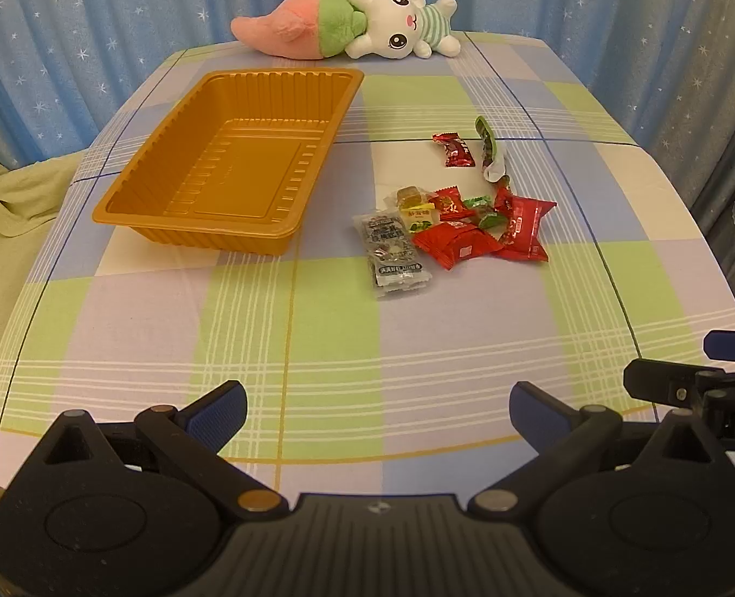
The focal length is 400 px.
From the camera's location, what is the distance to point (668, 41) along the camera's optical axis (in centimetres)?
65.0

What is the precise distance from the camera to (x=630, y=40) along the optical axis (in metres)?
0.671

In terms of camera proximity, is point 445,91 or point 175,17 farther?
point 175,17

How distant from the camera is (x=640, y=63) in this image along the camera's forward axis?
689mm

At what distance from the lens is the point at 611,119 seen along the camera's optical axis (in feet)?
1.593

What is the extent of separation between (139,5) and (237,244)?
773mm

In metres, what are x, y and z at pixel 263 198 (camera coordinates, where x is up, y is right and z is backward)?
(0.102, -0.107, -0.399)

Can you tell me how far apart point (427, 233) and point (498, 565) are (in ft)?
1.033

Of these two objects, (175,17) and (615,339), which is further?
(175,17)

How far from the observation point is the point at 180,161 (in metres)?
0.413

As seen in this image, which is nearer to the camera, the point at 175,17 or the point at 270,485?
the point at 270,485

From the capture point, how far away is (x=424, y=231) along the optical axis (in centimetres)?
34.8

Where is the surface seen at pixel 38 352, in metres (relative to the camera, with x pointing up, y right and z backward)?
(-0.057, -0.331, -0.305)

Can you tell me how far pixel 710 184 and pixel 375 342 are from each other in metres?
1.409

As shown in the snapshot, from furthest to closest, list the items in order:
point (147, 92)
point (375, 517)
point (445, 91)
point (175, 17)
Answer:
point (175, 17)
point (147, 92)
point (445, 91)
point (375, 517)

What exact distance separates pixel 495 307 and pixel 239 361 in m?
0.210

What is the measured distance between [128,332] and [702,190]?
158.7 cm

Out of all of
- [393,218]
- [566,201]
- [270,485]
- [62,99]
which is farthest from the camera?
[62,99]

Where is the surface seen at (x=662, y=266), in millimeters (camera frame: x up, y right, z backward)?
(31, 304, -336)

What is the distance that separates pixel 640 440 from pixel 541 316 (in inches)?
9.89

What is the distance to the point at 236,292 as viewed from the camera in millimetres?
338

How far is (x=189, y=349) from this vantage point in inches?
12.14

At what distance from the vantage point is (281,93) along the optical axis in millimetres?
451
